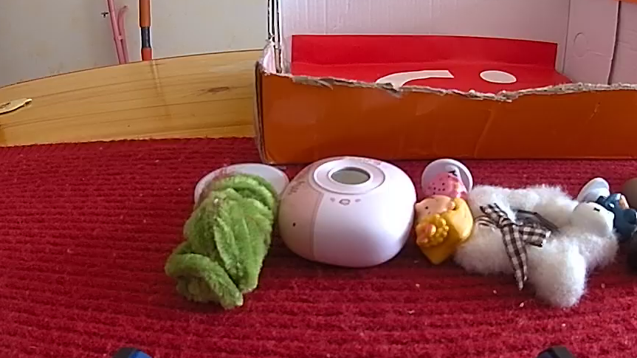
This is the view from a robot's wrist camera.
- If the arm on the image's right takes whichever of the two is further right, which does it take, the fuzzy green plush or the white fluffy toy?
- the white fluffy toy
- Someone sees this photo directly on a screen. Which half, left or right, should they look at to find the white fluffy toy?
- right
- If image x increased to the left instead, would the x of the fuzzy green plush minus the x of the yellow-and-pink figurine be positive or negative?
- positive
